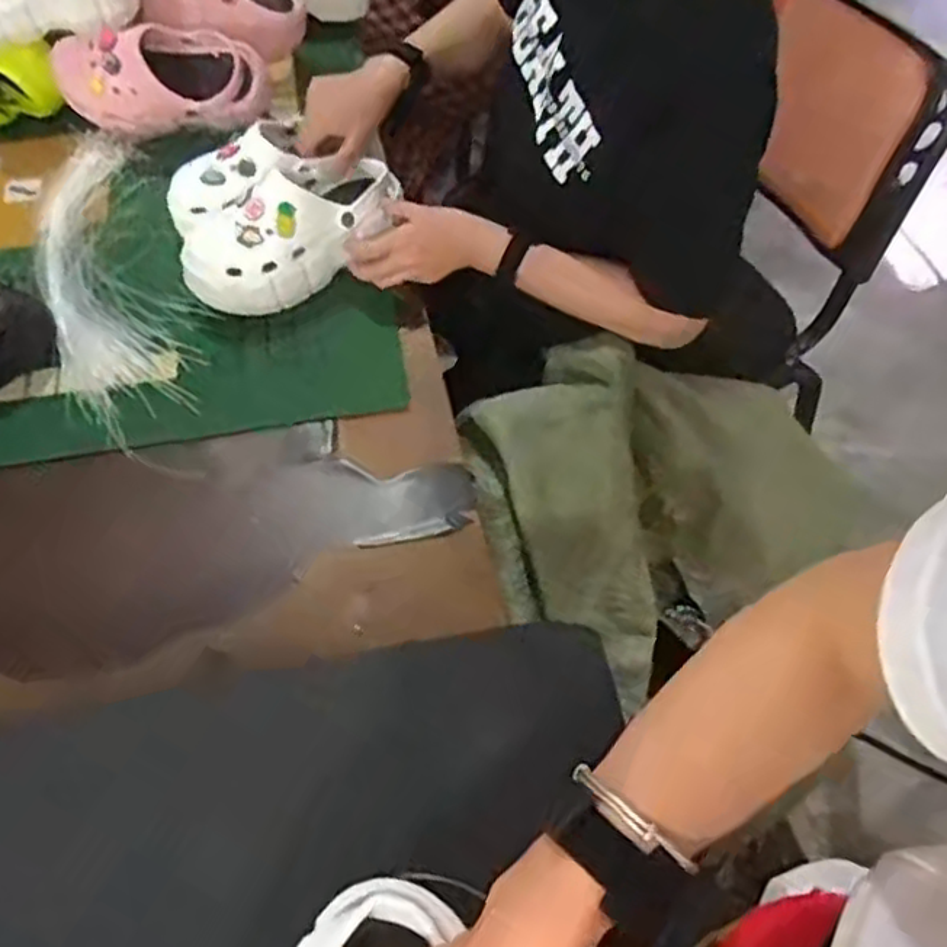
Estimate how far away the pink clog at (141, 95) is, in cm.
107.3
